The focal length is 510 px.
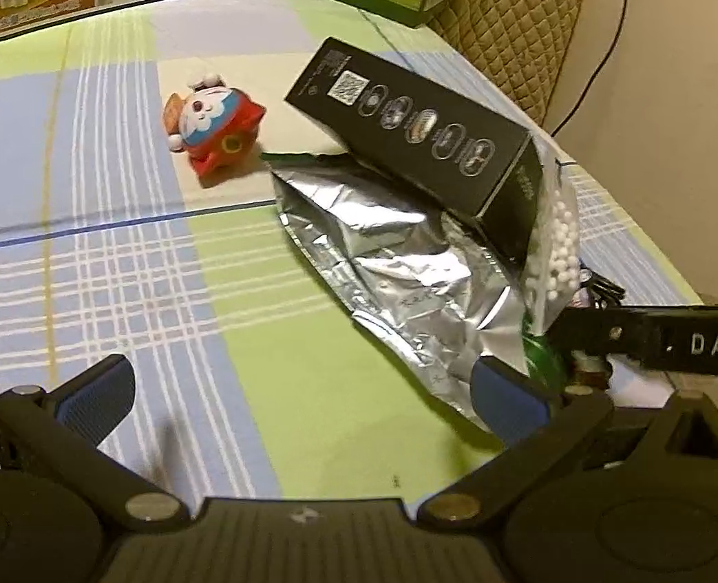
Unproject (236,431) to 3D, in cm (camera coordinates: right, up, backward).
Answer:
(-4.7, -5.5, -19.2)

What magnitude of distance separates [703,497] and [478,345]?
0.144m

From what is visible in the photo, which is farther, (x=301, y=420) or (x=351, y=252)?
(x=351, y=252)

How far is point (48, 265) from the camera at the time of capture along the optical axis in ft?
0.703

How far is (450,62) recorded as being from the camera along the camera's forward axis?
1.502ft

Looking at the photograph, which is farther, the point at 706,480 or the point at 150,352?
the point at 150,352

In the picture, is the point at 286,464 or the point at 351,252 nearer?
the point at 286,464

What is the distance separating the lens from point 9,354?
0.596 ft

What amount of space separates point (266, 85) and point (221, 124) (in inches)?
4.79

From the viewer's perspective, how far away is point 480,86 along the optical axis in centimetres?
43.7

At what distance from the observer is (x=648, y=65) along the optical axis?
28.47 inches

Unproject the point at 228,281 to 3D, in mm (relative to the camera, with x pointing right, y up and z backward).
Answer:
(-61, 4, -238)

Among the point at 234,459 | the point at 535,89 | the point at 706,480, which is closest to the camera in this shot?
the point at 706,480

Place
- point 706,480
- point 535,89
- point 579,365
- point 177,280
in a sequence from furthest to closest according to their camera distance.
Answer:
1. point 535,89
2. point 177,280
3. point 579,365
4. point 706,480

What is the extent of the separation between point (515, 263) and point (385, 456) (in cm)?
9.7

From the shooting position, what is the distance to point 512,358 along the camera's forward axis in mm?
198

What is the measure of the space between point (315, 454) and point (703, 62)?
83.6cm

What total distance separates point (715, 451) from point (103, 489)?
100mm

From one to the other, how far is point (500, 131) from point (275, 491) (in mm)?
167

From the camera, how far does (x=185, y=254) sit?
0.241 metres

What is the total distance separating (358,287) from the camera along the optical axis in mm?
234

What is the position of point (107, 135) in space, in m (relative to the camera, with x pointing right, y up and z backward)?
(-0.155, 0.095, -0.281)

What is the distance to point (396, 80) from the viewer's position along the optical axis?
0.227m
